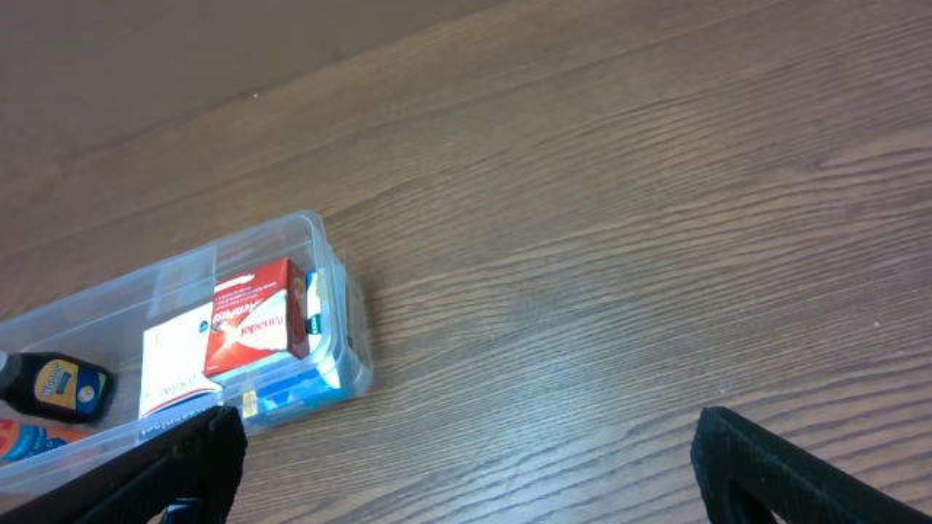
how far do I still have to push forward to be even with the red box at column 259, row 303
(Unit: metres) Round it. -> Close to 0.25 m.
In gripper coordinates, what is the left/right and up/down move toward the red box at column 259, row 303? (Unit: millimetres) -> Go 160 mm left and 114 mm down.
